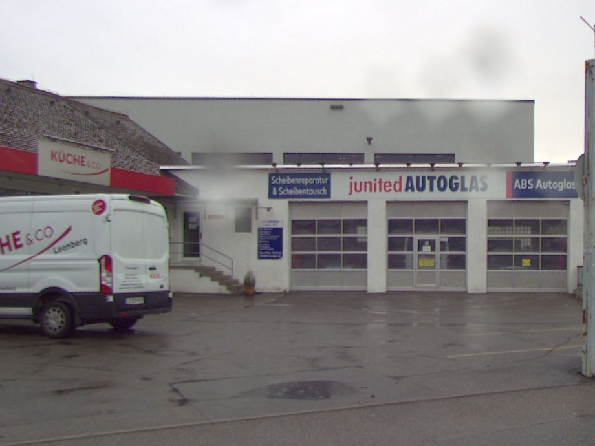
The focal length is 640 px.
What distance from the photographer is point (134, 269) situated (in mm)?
11789

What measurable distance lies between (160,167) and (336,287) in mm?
8400

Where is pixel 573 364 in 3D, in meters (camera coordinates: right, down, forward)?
(3.71, 1.82, 8.14)

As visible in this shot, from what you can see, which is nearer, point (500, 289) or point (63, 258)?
point (63, 258)

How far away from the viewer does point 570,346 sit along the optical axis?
9548 mm

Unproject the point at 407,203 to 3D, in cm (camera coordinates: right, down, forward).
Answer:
(432, -73, 2488)

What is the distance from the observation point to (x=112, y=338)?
11327 millimetres

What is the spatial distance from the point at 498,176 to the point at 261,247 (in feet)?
31.4

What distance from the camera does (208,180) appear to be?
26303 millimetres

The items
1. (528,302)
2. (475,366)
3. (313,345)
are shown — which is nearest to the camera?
(475,366)

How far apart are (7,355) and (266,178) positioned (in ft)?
55.1

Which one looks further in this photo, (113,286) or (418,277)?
(418,277)

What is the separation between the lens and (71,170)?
66.7ft

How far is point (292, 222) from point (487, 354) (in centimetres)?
1889

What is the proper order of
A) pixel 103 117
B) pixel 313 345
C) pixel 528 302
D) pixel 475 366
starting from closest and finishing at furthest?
pixel 475 366 → pixel 313 345 → pixel 528 302 → pixel 103 117

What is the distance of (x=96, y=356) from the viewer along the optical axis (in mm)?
9513

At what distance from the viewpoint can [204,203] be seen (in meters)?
26.2

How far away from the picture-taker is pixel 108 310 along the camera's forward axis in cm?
1127

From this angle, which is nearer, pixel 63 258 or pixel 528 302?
pixel 63 258

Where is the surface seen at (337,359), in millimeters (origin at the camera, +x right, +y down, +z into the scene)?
(573, 1873, 9035)

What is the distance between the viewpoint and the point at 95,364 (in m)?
8.99

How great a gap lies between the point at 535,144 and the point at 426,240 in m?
17.6

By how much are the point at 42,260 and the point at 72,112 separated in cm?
1766
